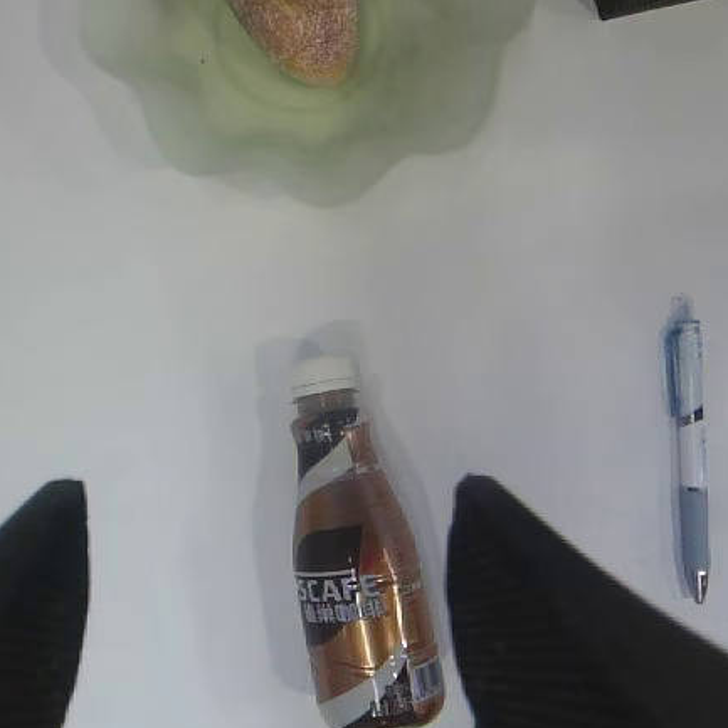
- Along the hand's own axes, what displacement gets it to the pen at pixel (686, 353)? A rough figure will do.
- Move the gripper 21cm right, 9cm down and 28cm forward.
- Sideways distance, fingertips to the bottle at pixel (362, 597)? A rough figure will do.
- Probably 4cm right.
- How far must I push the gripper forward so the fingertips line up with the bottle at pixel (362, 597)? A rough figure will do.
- The bottle at pixel (362, 597): 19cm.
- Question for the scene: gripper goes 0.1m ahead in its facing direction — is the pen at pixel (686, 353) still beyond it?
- Yes
